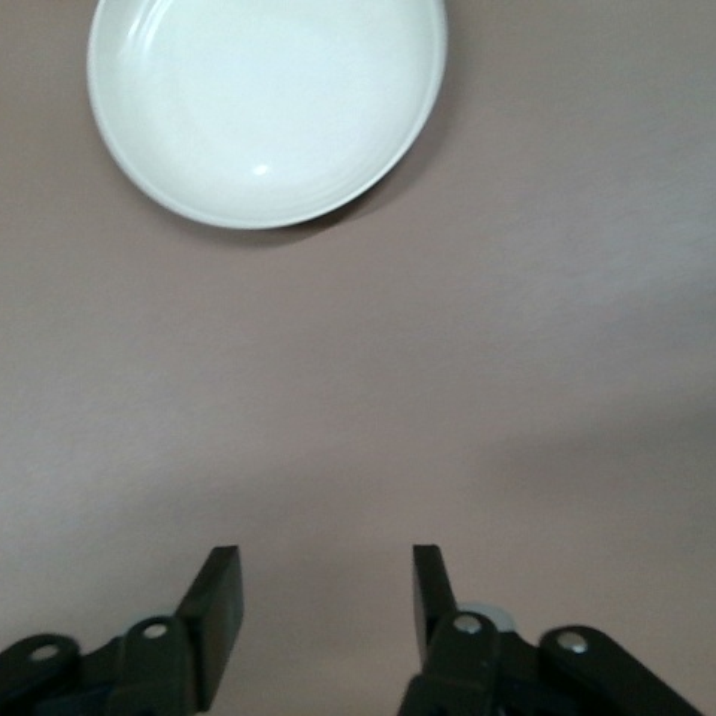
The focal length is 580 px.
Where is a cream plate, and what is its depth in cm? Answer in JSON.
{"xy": [270, 103], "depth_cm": 33.8}
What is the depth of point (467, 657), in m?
0.104
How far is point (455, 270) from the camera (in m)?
0.329
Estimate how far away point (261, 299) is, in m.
0.339
